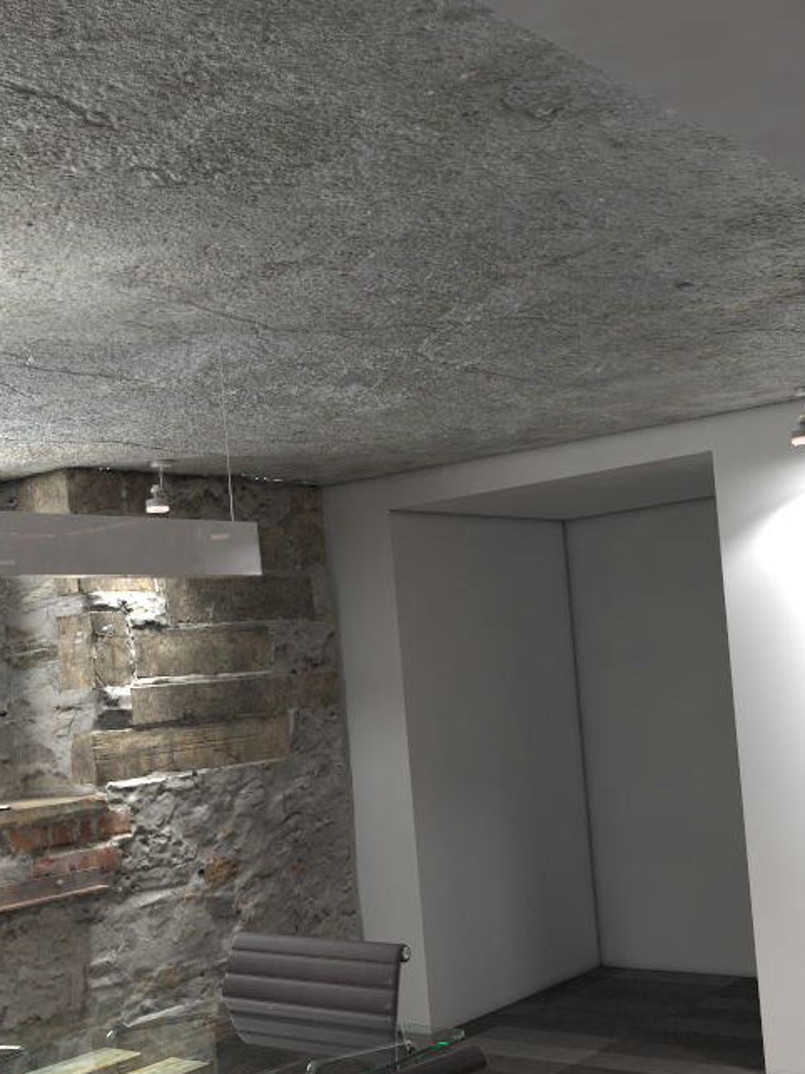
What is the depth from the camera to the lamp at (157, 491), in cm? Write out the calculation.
Edge pixels: (158, 460), (157, 516)
True size parallel to the image plane ≈ 18.4 cm
Size in the image = √((158 − 157)² + (516 − 460)²) = 56 px
Focal length ≈ 1480 px
Depth = focal length × true size ÷ size in the image = 1480 × 18.4 ÷ 56 = 486.3 cm
